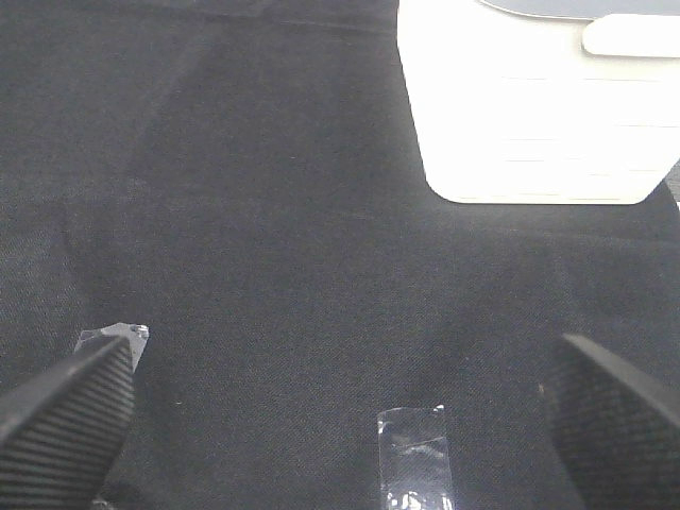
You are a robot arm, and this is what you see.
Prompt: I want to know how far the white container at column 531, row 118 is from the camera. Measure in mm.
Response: 378 mm.

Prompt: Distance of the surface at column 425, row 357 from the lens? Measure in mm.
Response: 364 mm.

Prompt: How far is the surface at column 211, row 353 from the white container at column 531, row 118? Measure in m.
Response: 0.274 m.

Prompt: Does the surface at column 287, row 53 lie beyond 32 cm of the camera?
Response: Yes.

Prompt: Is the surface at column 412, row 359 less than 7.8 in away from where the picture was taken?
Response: No.

